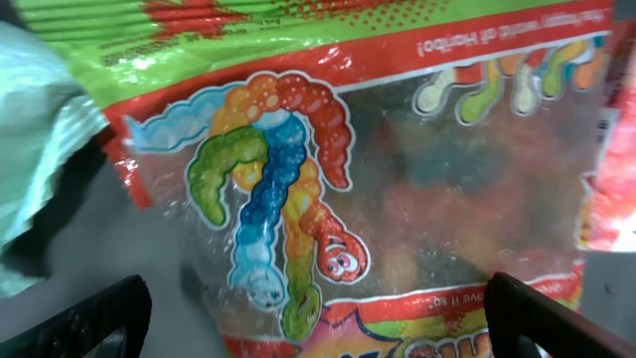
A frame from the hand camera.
**Question:** Say whether the gummy-worm candy bag at (328, 169) is located less than 6.8 centimetres from the camera that shot this.
**Answer:** no

**Question:** From where this photo was taken, how far away is the surface at (135, 267) (cm)?
**Answer:** Its depth is about 10.9 centimetres.

**Question:** Report the depth value at the surface at (220, 67). (Unit: cm)
**Answer:** About 7.6 centimetres.

**Question:** Which is the closer of the two, the surface at (192, 252) or the surface at (31, 84)?
**Answer:** The surface at (31, 84) is the nearer one.

